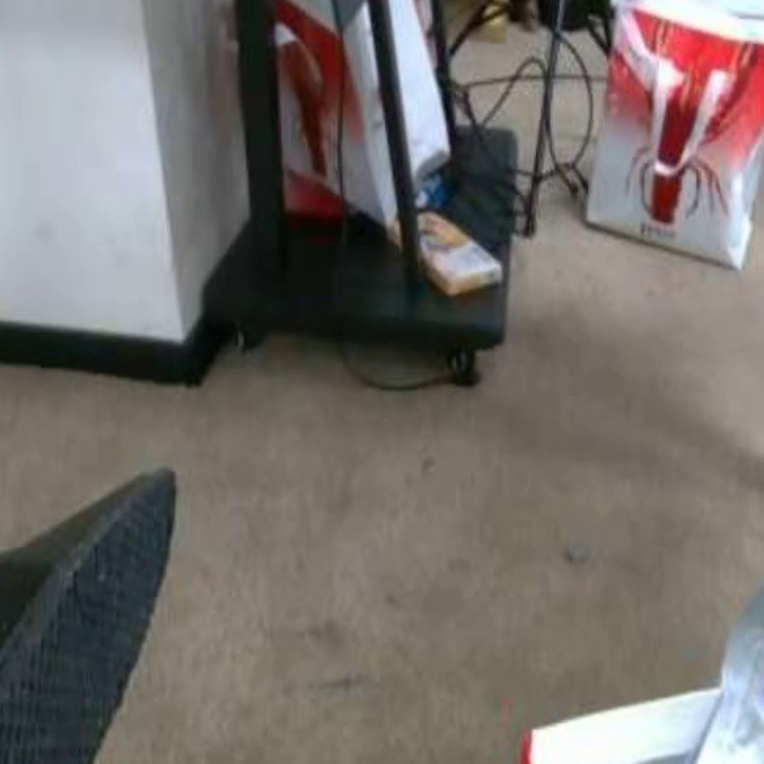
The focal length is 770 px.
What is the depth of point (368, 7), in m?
0.916
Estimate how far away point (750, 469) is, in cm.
96.4
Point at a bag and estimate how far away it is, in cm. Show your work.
Position in the image: (698, 71)
Edge pixels: (605, 108), (763, 145)
Size in the image = sqrt((763 - 605)^2 + (145 - 108)^2) = 162 px
Physical size: about 26.5 cm
Depth = focal length * physical size / size in the image = 770 * 26.5 / 162 = 126.0 cm
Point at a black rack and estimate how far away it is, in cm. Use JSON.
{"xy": [294, 275], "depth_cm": 108.4}
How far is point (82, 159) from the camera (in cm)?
91.2
